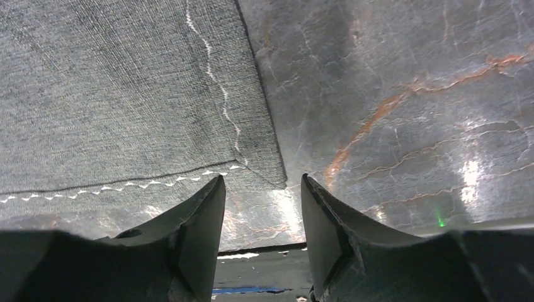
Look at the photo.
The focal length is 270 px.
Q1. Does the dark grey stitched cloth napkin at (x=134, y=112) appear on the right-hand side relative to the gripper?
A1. no

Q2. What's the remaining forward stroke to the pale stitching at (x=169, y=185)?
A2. 2.0 cm

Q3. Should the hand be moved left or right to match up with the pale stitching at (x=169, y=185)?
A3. left

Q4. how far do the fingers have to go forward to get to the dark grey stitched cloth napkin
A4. 3.2 cm

